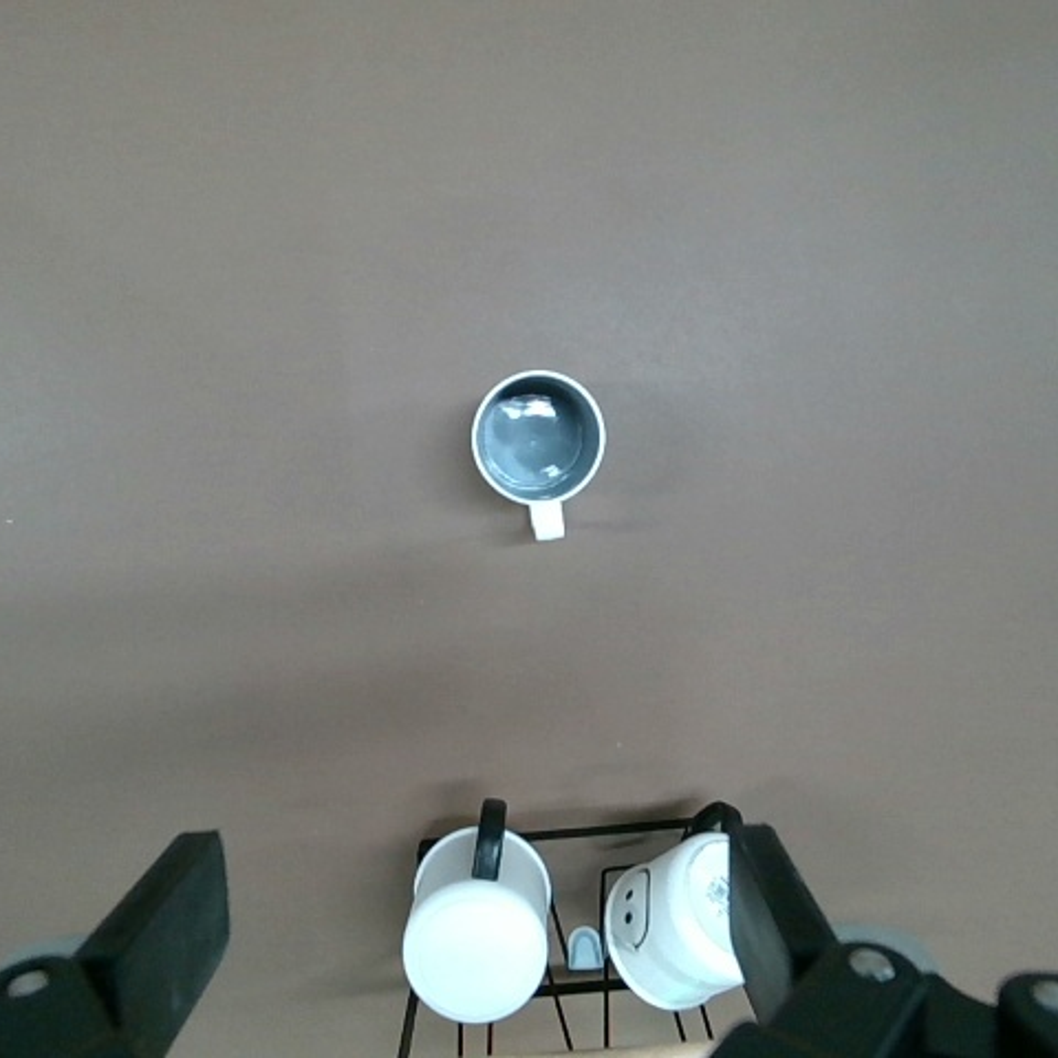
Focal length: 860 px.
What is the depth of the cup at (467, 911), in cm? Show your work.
Real size ≈ 7.8 cm
Edges: (412, 909), (544, 914)
Size in the image = sqrt((544 - 412)^2 + (914 - 909)^2) = 132 px
Distance from the camera = focal length * real size / size in the image = 860 * 7.8 / 132 = 50.8 cm
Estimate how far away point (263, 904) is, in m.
0.652
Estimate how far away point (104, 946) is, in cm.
11.5
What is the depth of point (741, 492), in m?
0.622
